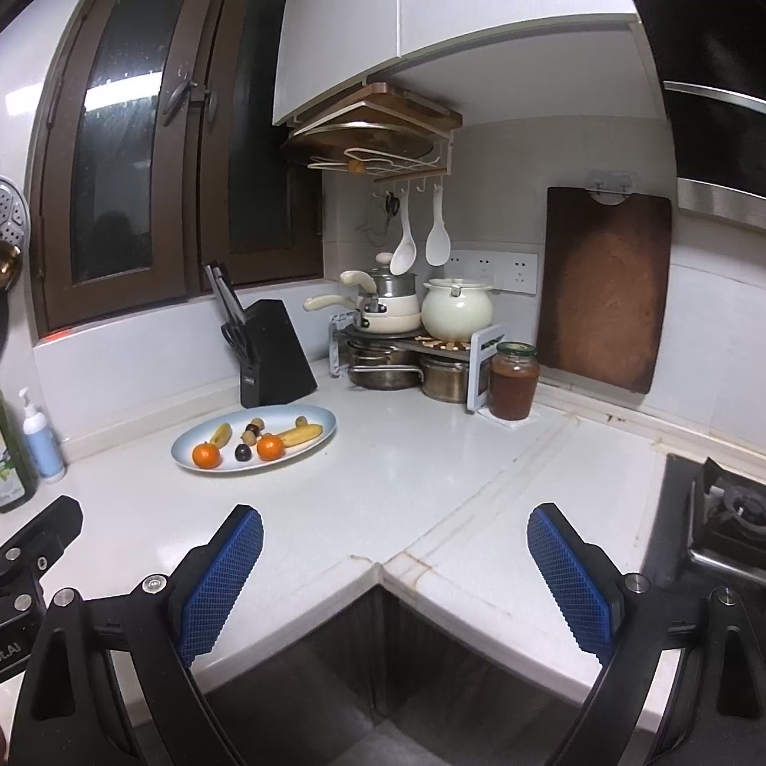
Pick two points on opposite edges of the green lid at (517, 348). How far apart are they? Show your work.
Physical span ≈ 7.9 cm
Endpoints: (496, 346), (536, 351)
Span in pixels = √((536 - 496)² + (351 - 346)²) = 40 px
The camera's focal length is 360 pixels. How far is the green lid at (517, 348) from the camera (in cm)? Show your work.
Distance from the camera = focal length · physical span / span in pixels = 360 · 7.9 / 40 = 71.1 cm
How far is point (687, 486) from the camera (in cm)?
45.4
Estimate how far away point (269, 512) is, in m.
0.455
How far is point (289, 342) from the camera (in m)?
0.754
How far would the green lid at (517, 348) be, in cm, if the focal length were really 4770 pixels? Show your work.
Distance from the camera = focal length · physical span / span in pixels = 4770 · 7.9 / 40 = 942.1 cm
